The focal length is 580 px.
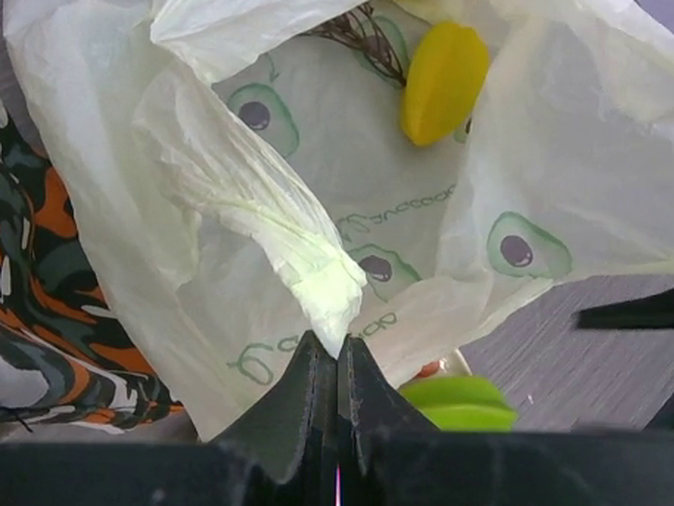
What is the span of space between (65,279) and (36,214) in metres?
0.044

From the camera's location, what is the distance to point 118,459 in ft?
0.111

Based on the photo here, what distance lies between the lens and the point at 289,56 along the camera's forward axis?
430 mm

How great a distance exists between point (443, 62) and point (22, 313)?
31.7cm

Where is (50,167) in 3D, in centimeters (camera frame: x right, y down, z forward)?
(-17.6, -5.2, 35.9)

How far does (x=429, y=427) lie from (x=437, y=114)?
375mm

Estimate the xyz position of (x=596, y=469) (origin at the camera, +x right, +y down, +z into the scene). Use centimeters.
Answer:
(1.5, 1.3, 3.3)

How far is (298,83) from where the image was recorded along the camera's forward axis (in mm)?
430

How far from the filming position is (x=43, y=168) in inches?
14.08

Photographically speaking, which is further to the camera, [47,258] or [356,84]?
[356,84]

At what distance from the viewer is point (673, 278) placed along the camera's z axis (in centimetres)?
52.8

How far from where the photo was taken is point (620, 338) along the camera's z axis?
498 millimetres

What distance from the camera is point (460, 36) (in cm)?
41.4

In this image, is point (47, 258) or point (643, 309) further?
point (47, 258)

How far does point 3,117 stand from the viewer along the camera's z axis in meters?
0.339

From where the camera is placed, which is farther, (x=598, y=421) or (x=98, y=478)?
(x=598, y=421)

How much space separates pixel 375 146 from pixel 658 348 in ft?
1.043
